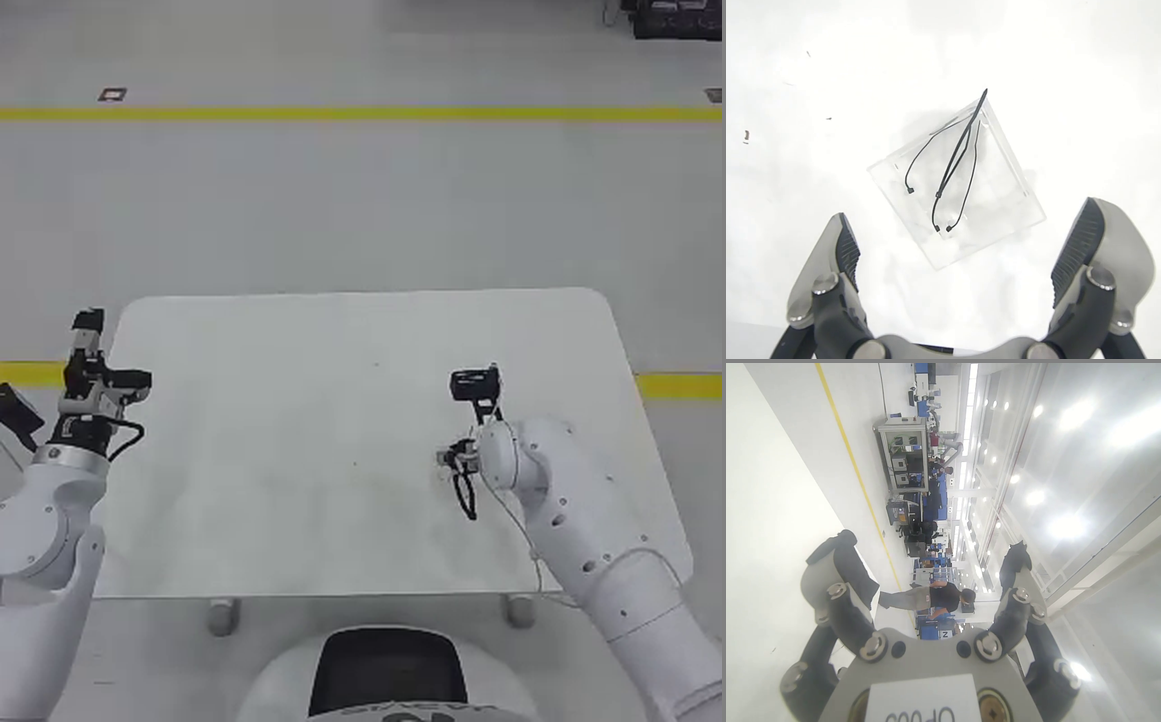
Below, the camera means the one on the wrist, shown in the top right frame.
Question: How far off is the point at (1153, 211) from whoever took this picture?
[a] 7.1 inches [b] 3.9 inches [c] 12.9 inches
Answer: a

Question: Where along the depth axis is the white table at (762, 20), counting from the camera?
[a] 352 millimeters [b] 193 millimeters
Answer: b

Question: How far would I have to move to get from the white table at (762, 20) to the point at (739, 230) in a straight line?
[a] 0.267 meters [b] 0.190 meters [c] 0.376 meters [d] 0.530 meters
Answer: b

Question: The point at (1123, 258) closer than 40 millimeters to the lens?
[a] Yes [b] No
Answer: b

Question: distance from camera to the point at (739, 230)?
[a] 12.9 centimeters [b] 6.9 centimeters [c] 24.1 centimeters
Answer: c

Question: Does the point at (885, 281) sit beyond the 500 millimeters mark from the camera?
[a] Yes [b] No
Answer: b

